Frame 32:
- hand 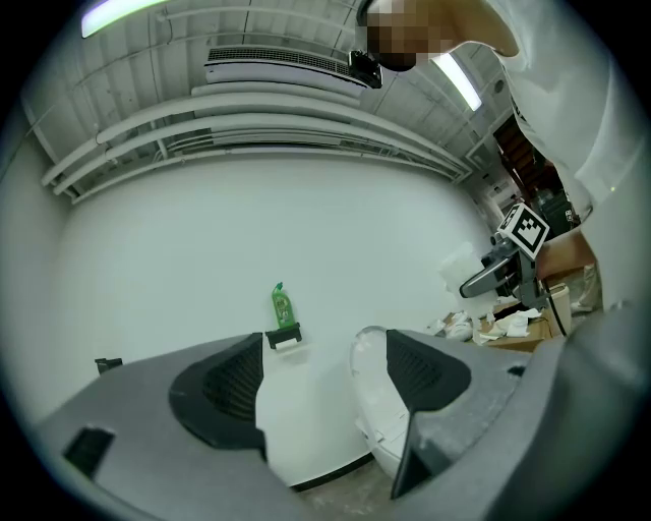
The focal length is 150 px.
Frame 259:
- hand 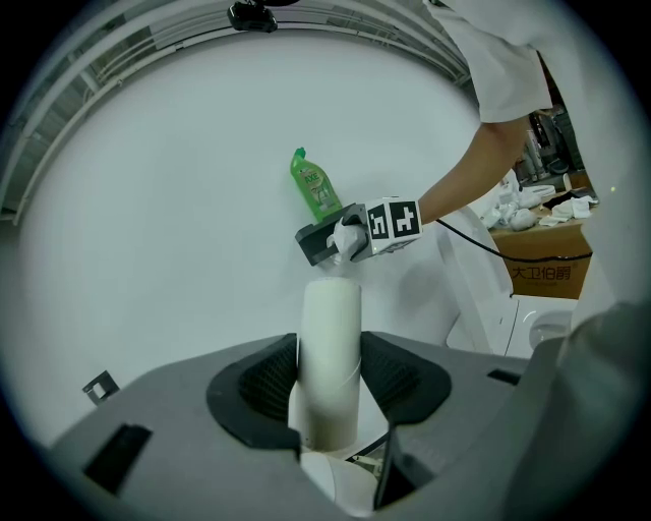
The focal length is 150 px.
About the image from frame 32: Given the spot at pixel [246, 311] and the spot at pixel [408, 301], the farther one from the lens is the spot at pixel [408, 301].
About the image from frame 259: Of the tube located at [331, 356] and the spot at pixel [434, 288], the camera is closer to the tube located at [331, 356].
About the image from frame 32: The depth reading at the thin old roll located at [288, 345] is 0.676 m.
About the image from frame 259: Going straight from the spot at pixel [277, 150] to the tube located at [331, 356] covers 0.550 m.
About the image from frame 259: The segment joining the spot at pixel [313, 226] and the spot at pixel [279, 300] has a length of 0.227 m.
